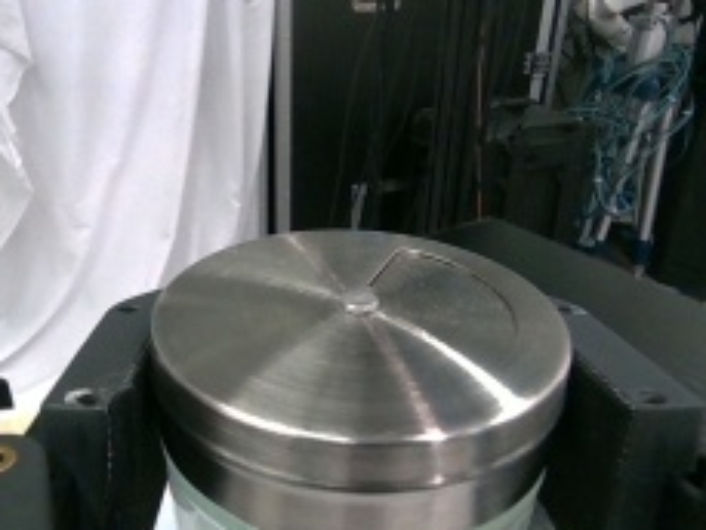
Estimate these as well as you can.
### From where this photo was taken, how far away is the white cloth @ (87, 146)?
Approximately 1.63 meters.

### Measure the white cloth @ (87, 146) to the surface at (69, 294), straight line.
Approximately 0.38 meters.

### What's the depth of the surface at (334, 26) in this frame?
Approximately 1.91 meters.

